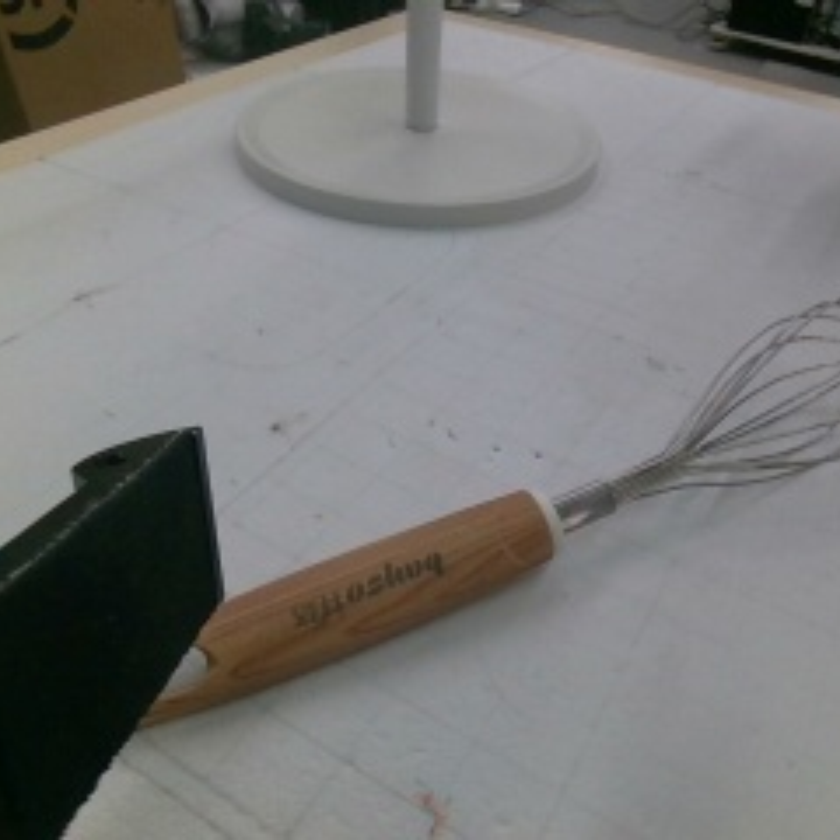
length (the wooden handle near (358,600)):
9.4 cm
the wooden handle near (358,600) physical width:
2.4 cm
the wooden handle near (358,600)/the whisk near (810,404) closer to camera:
the wooden handle
